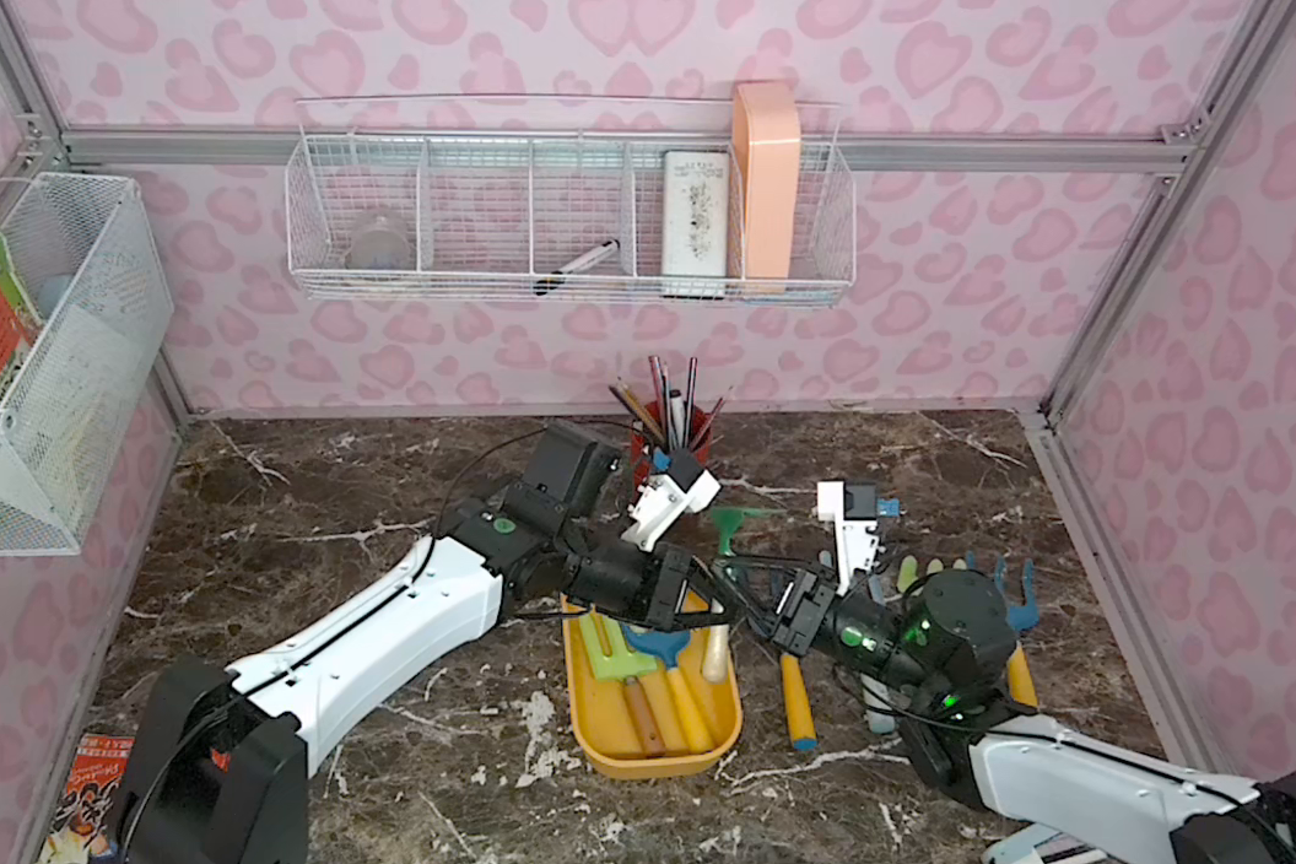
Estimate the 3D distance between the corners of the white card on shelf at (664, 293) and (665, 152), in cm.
14.6
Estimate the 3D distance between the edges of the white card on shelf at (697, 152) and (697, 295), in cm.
15.1
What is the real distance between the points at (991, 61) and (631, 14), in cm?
36.8
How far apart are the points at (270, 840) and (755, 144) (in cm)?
69.0
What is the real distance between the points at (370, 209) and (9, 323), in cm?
36.7
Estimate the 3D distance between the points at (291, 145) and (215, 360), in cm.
38.6
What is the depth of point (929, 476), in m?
1.161
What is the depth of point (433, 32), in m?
0.907
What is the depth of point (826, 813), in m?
0.892
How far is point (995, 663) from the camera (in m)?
0.634
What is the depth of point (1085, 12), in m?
0.893
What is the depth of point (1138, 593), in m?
1.095
